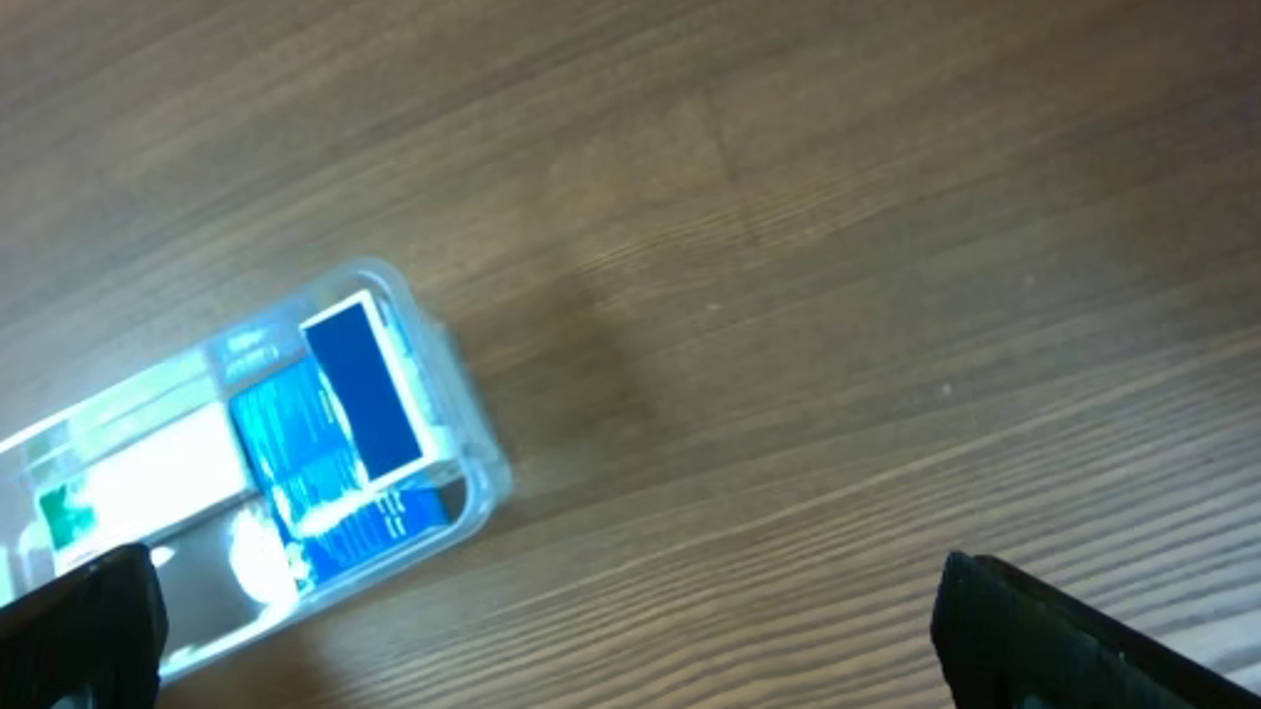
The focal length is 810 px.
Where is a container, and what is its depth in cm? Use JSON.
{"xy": [287, 456], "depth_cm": 41.8}
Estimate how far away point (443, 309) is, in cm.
45.5
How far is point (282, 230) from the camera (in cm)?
48.4
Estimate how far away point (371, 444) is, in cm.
33.3
